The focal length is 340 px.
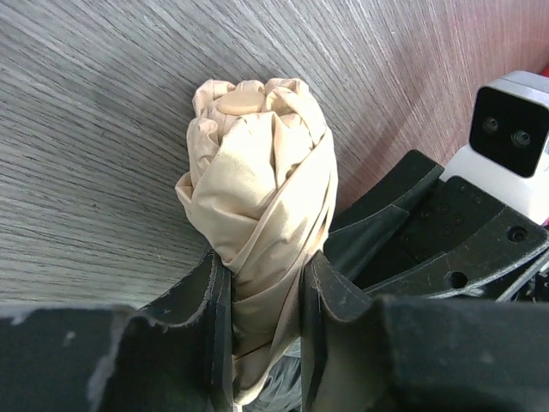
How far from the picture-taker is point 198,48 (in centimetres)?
11.5

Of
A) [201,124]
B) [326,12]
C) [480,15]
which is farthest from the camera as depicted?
[480,15]

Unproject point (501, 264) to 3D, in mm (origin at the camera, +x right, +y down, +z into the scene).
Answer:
(95, 24, 140)

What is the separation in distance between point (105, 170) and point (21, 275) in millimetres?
41

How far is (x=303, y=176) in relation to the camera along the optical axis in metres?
0.11

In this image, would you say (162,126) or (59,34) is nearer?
(59,34)

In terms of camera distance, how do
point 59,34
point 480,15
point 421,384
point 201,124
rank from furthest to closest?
point 480,15
point 201,124
point 59,34
point 421,384

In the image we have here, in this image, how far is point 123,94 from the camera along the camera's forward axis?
0.10 m

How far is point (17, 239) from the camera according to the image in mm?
98

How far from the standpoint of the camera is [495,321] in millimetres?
34

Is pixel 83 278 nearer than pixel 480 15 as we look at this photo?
Yes

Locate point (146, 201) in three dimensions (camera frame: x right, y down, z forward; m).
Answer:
(-0.047, -0.002, 0.123)

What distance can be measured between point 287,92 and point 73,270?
0.10 meters

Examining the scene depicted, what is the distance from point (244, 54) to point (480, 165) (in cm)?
14.3

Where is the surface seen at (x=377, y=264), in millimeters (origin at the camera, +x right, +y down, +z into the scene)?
(58, 33, 194)

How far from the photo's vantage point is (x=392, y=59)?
0.20 metres

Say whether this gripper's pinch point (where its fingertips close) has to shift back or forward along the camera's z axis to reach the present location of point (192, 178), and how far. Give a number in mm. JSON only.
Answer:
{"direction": "back", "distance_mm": 35}

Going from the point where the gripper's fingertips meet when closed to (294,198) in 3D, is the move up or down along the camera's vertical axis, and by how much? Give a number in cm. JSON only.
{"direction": "up", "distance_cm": 2.1}

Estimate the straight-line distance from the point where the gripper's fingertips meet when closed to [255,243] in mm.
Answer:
43

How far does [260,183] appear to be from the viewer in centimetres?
10.4

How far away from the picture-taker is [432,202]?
0.19m

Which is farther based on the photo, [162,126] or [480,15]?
[480,15]

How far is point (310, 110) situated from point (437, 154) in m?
0.23

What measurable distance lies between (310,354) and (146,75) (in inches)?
3.76

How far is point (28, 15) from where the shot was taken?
8.2 cm

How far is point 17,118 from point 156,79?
0.04 meters

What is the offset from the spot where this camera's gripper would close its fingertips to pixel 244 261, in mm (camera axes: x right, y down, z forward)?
(-7, -1, -40)
